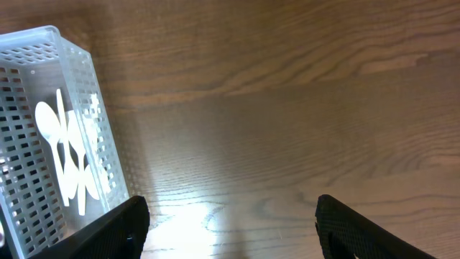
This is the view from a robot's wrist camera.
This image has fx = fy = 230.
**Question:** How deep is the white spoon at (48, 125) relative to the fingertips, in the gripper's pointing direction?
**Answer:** About 24.3 cm

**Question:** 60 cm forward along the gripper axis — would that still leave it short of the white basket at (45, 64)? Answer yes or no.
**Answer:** No

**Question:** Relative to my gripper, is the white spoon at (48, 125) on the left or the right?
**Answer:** Left

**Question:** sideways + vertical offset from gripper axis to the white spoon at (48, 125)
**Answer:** Left: 27.1 cm and down: 6.9 cm

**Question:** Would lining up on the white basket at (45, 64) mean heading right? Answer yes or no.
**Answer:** No

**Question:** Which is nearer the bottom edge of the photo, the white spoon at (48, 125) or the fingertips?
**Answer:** The fingertips

